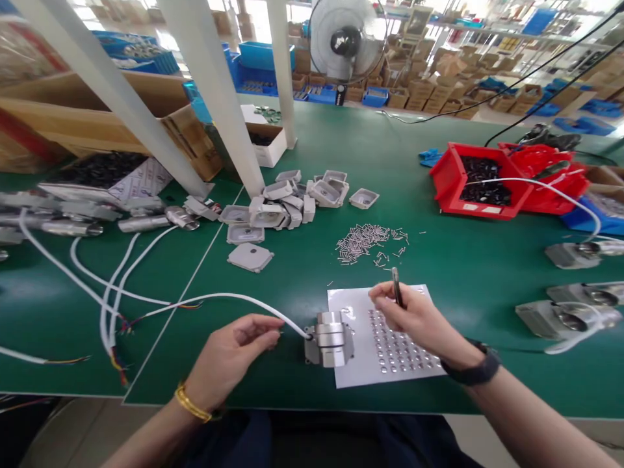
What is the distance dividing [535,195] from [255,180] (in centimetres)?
66.5

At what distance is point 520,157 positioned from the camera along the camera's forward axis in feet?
1.482

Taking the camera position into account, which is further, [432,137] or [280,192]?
[432,137]

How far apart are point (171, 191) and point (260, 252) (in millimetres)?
329

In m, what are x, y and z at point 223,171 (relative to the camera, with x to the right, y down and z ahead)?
(-0.224, -0.212, 0.527)

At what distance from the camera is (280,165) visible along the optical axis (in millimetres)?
588

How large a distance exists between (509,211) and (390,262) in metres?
0.340

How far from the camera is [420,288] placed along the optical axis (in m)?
0.362

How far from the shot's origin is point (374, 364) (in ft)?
0.984

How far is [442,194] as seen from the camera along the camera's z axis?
49.5 cm

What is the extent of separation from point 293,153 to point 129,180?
1.370 ft

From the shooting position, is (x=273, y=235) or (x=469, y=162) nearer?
(x=273, y=235)

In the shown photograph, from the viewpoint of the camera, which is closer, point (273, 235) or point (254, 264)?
point (254, 264)

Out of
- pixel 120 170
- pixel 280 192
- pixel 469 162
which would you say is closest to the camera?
pixel 280 192

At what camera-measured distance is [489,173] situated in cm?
47.3

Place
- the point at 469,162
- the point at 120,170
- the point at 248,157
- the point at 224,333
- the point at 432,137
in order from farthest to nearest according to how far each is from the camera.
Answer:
1. the point at 432,137
2. the point at 469,162
3. the point at 120,170
4. the point at 248,157
5. the point at 224,333

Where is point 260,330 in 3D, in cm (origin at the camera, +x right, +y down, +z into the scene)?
(-6.9, 17.5, 29.5)

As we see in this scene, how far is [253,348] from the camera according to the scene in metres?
0.255

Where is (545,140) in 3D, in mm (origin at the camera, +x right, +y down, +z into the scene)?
(892, -473, 662)

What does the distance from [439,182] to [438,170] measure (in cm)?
4.7

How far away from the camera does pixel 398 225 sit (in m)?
0.456

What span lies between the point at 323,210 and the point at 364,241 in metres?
0.144

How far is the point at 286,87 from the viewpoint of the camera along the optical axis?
473 mm
